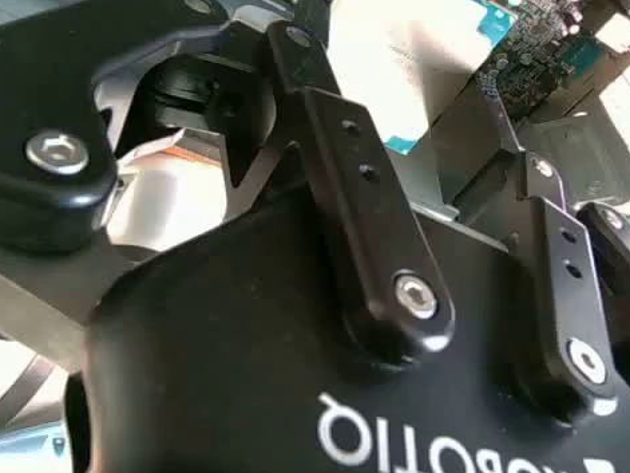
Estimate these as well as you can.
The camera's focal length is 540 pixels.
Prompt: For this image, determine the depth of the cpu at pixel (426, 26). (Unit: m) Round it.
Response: 0.14 meters.

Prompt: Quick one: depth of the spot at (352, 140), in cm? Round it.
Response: 8 centimeters.

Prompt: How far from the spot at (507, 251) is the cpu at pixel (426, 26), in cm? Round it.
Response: 7 centimeters.

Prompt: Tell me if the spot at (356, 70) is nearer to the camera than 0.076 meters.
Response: No.

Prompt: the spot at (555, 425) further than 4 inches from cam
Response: No.

